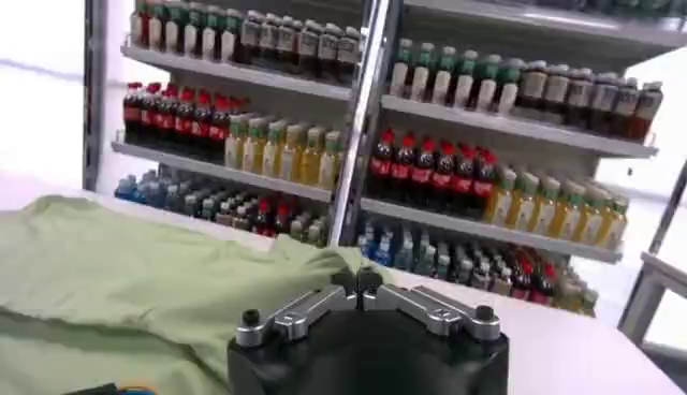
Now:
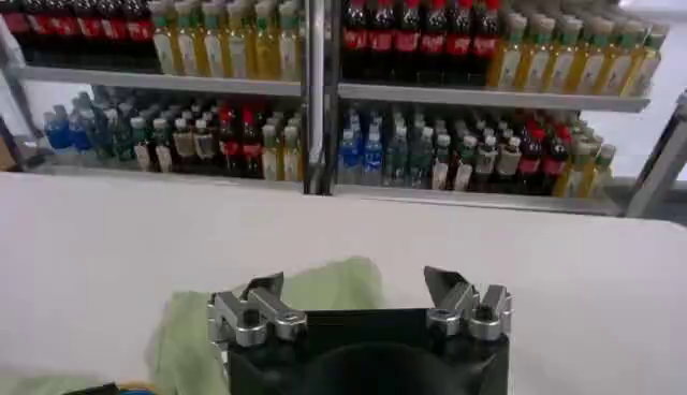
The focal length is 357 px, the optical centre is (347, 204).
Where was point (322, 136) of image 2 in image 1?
[340, 235]
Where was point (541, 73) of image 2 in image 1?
[529, 217]
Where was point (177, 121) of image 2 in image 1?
[222, 204]
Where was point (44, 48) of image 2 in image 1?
[143, 134]
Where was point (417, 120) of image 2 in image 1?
[422, 239]
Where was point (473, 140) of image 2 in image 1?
[469, 263]
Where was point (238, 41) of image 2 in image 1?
[289, 153]
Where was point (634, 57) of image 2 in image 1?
[605, 217]
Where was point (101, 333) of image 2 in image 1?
[190, 293]
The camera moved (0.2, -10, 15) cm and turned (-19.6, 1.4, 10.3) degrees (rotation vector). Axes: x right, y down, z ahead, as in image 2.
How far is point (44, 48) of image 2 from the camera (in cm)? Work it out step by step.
Same point in image 1: (143, 134)
Lens distortion: small
Without the rotation = (143, 134) rotated by (19.6, -1.4, -10.3) degrees = (83, 37)
Parallax in x = 83 - 44 = 39 px
Pixels from centre = 83 - 347 = -264 px
Depth = (focal length * move right - pixels from centre * move ahead) / parallax = (357 * 0.2 - (-264) * 15) / 39 = (71.4 - (-3960)) / 39 = 4031.4 / 39 = 103.4 cm
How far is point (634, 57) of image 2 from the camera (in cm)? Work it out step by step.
Same point in image 1: (605, 217)
Lens distortion: small
Without the rotation = (605, 217) rotated by (19.6, -1.4, -10.3) degrees = (596, 43)
Parallax in x = 596 - 634 = -38 px
Pixels from centre = 596 - 347 = 249 px
Depth = (focal length * move right - pixels from centre * move ahead) / parallax = (357 * 0.2 - 249 * 15) / (-38) = (71.4 - 3735) / (-38) = -3663.6 / (-38) = 96.4 cm
